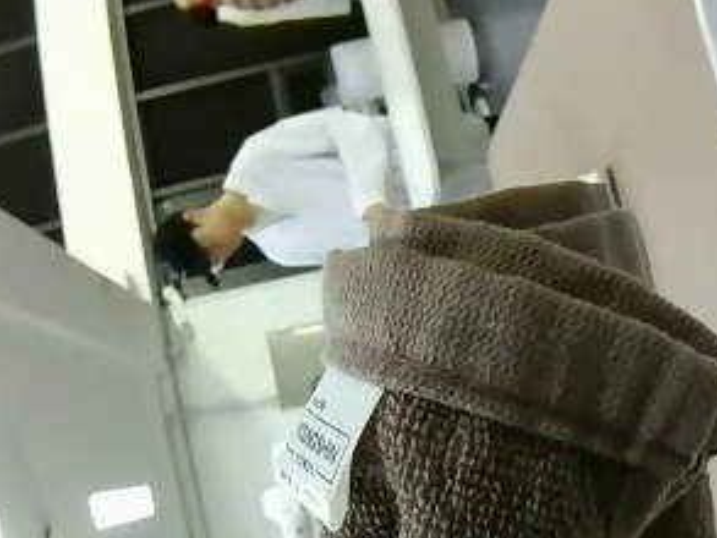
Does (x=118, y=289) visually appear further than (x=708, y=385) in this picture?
Yes

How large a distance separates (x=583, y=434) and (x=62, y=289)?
14.700 feet

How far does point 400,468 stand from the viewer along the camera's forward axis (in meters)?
0.117

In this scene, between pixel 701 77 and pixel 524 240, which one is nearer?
pixel 524 240

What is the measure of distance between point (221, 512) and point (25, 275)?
215.3 cm

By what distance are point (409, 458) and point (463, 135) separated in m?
1.908

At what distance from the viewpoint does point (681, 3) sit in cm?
47.3

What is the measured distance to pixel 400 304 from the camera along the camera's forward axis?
12.1 centimetres

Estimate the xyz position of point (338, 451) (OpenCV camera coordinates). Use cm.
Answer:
(-0.3, 2.5, 12.3)

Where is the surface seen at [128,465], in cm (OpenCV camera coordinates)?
(-121.9, 101.4, 451.5)

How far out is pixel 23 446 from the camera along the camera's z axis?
341.9 centimetres

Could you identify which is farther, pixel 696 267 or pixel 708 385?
pixel 696 267

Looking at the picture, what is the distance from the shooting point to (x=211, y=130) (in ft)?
19.484

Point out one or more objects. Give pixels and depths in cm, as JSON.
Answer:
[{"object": "white label", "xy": [326, 443], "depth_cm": 12.6}]

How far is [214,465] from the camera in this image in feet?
17.598

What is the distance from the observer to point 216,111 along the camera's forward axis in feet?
19.564

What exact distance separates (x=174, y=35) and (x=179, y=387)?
239.6cm

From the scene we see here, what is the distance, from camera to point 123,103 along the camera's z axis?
5.407m
